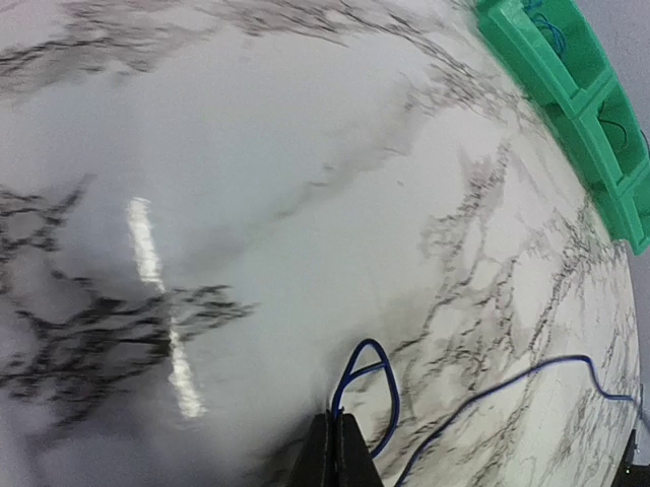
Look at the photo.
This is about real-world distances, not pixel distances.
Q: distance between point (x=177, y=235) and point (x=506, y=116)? 8.9 inches
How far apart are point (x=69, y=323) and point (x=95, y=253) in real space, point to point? 0.8 inches
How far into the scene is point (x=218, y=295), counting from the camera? 3.5 inches
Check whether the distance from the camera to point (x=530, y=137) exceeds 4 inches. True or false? True
